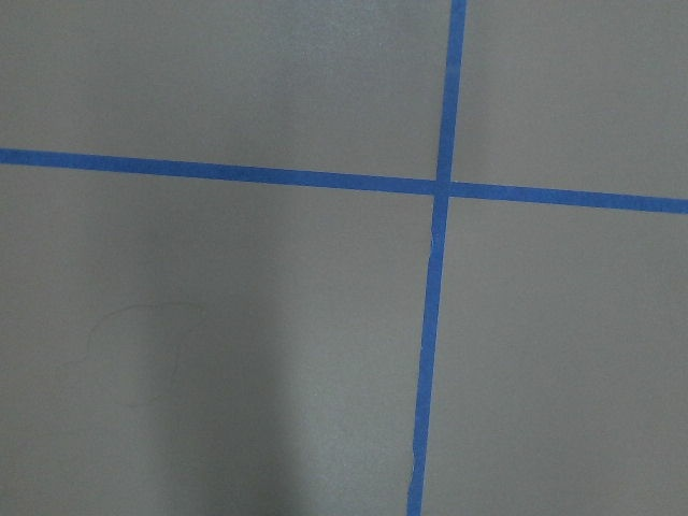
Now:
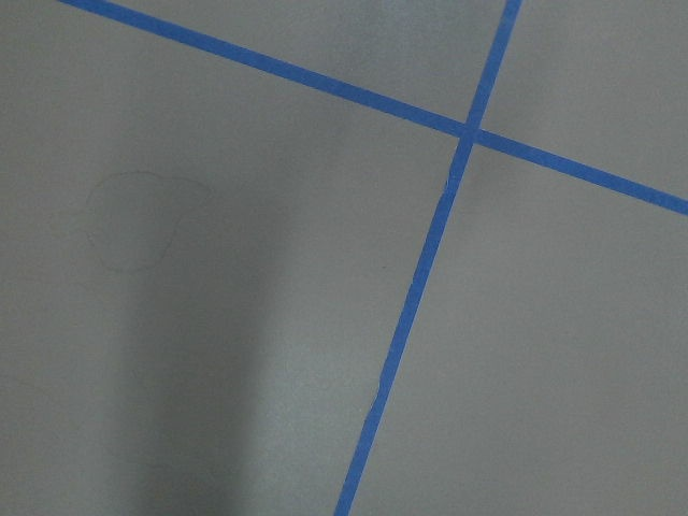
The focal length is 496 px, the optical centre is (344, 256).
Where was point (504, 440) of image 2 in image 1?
[551, 476]
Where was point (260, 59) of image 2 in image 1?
[221, 170]
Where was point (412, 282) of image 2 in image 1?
[422, 346]
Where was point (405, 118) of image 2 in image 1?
[376, 190]
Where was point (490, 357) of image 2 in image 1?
[517, 400]
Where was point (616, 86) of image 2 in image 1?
[576, 105]
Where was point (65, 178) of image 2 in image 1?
[62, 331]
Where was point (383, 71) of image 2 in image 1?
[343, 150]
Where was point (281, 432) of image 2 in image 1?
out of view
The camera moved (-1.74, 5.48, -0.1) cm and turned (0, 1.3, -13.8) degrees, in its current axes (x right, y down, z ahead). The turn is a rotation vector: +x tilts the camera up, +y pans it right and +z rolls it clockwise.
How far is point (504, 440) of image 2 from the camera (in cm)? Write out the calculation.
In image 1: (551, 476)
Lens distortion: small
Without the rotation = (551, 476) rotated by (0, -1.3, 13.8) degrees = (480, 516)
Shift in y = 516 − 440 = 76 px
Pixels from centre = 516 − 256 = 260 px
Depth = (focal length × move down − pixels from centre × move ahead) ÷ shift = (496 × 5.48 − 260 × (-0.1)) ÷ 76 = (2718.08 − (-26)) ÷ 76 = 2744.08 ÷ 76 = 36.1 cm
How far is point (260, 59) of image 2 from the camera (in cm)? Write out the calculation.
In image 1: (221, 170)
Lens distortion: small
Without the rotation = (221, 170) rotated by (0, -1.3, 13.8) degrees = (233, 141)
Shift in y = 141 − 59 = 82 px
Pixels from centre = 141 − 256 = -115 px
Depth = (focal length × move down − pixels from centre × move ahead) ÷ shift = (496 × 5.48 − (-115) × (-0.1)) ÷ 82 = (2718.08 − 11.5) ÷ 82 = 2706.58 ÷ 82 = 33.0 cm
